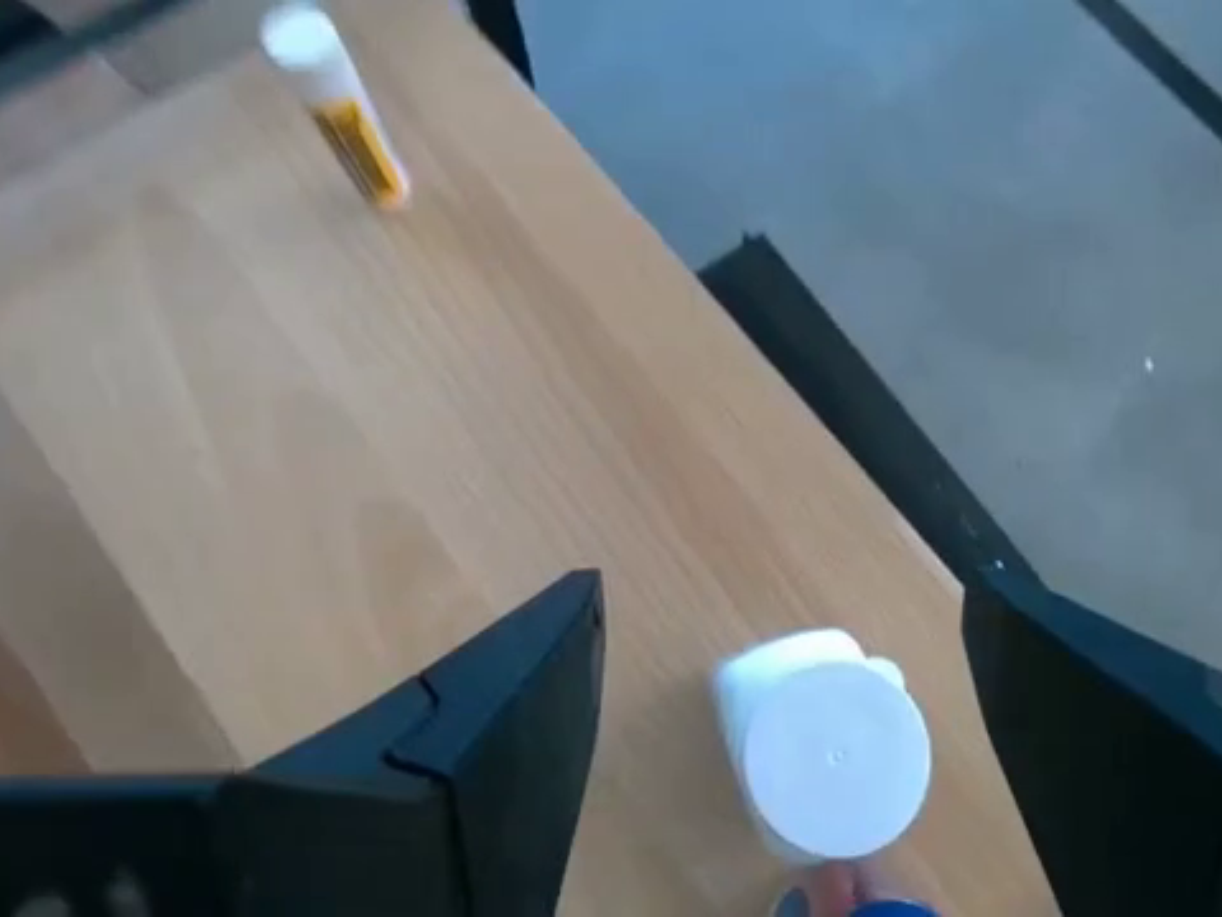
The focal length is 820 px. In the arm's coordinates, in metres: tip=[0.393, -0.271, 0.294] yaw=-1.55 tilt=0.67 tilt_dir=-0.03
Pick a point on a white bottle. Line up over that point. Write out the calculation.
White bottle: at (823, 729)
Where the gripper would land: (733, 670)
Gap right in the image ~ 0.014 m
Gap up in the image ~ -0.016 m
Image right, in the arm's axes = (cos(yaw), sin(yaw)) = (cos(-1.55), sin(-1.55)) = (0.021, -1.000)
Image up, in the arm's axes = (-sin(yaw), cos(yaw)) = (1.000, 0.021)
Move = gap right * image right + gap up * image up = 0.014 * (0.021, -1.000) + (-0.016) * (1.000, 0.021) = (-0.016, -0.014) m
Target = tip + move = (0.393, -0.271) + (-0.016, -0.014) = (0.377, -0.285) m
Distance to move = sqrt((-0.016)**2 + (-0.014)**2) = 0.021 m
Lined up already (within 0.02 m)? 0.021 >= 0.02, so no
